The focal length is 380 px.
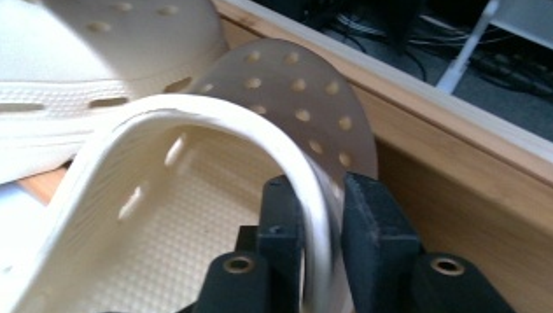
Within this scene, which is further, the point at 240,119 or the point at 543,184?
the point at 543,184

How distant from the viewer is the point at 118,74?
6.68 inches

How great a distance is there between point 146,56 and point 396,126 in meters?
0.171

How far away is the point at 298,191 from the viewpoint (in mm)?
89

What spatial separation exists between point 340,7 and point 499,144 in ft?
5.518

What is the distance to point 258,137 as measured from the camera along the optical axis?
9.4cm

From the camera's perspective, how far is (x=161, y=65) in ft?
0.603

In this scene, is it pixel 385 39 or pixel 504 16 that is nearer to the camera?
pixel 504 16

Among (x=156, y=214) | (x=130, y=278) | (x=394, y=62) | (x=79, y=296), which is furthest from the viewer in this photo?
(x=394, y=62)

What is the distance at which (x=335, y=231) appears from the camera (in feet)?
0.296

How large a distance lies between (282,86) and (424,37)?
185.7cm

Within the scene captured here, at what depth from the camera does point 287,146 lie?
92mm

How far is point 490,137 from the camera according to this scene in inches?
10.68

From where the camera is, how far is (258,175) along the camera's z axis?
0.638 feet

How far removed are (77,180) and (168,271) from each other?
6.9cm

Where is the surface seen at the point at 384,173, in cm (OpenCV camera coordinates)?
(6.7, 1.1, 23.4)

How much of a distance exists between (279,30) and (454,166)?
18.0cm

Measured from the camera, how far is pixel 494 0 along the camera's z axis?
1.463 meters

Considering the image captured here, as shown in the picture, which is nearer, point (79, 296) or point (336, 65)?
point (79, 296)

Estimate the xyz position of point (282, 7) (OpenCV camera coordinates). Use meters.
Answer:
(0.023, -0.547, 1.430)

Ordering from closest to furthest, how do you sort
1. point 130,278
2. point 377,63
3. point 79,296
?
point 79,296 < point 130,278 < point 377,63

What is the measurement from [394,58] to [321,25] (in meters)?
0.365

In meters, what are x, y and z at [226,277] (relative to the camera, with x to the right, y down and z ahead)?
(-0.008, 0.020, 0.063)
